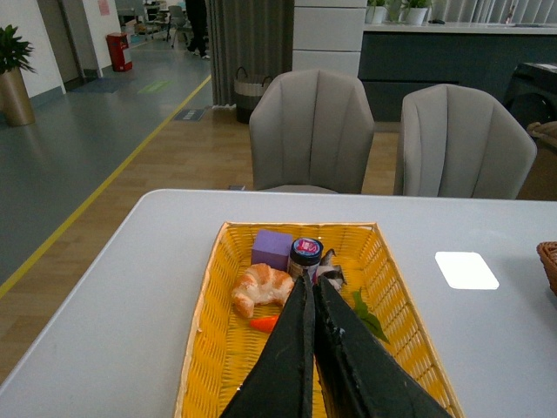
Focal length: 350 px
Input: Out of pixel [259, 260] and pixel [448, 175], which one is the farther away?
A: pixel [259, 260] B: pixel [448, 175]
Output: B: pixel [448, 175]
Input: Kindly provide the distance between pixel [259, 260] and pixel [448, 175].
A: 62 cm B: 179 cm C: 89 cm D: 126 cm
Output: C: 89 cm
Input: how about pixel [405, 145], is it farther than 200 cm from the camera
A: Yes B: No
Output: B: No
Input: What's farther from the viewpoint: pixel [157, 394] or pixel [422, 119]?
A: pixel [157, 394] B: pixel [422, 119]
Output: B: pixel [422, 119]
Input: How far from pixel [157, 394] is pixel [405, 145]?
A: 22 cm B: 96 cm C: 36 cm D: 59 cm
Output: B: 96 cm
